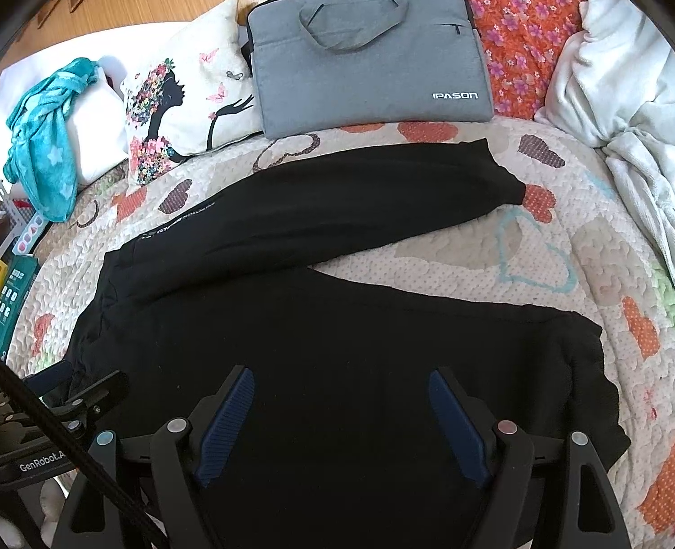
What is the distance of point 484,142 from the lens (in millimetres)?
270

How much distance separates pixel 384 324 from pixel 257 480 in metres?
0.126

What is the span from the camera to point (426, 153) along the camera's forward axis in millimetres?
264

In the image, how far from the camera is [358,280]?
0.202 metres

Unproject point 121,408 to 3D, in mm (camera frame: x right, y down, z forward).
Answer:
(-184, 108, 159)

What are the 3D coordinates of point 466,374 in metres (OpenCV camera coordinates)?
(0.076, 0.057, 0.141)

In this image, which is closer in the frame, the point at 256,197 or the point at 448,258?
the point at 448,258

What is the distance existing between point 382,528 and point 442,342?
0.381ft

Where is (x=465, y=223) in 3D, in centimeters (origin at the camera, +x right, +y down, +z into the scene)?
(11.1, -4.6, 22.0)

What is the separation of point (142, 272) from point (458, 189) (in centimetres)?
33.6

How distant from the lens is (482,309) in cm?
16.5

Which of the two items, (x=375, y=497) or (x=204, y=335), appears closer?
(x=375, y=497)

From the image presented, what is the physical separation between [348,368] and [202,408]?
98mm

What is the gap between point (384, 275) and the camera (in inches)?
7.89

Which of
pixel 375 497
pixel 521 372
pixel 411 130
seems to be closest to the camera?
pixel 375 497

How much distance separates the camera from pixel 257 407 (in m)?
0.153

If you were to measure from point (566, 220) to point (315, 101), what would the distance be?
1.242ft

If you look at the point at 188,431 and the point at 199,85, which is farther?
the point at 199,85

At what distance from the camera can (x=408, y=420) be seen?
0.133m

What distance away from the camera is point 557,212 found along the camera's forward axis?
0.689 feet

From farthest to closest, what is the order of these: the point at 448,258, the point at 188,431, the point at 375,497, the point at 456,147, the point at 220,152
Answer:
the point at 220,152 > the point at 456,147 > the point at 448,258 > the point at 375,497 > the point at 188,431

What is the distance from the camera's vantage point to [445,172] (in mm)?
241

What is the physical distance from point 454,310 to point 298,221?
148 mm
